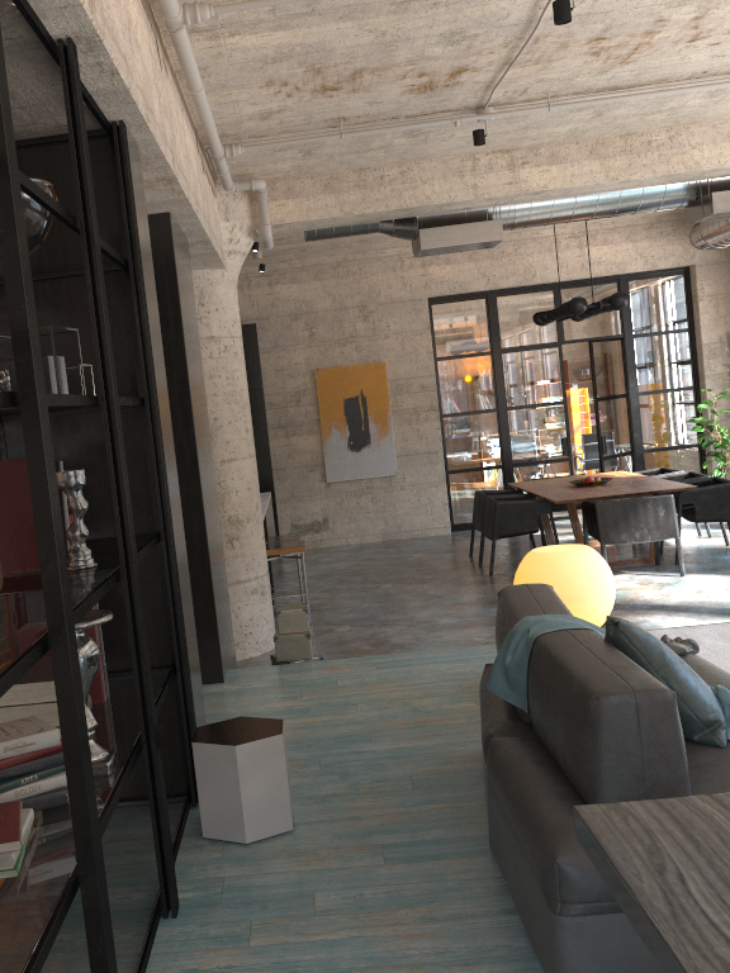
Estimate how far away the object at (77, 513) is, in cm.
345.2
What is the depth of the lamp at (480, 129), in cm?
715.9
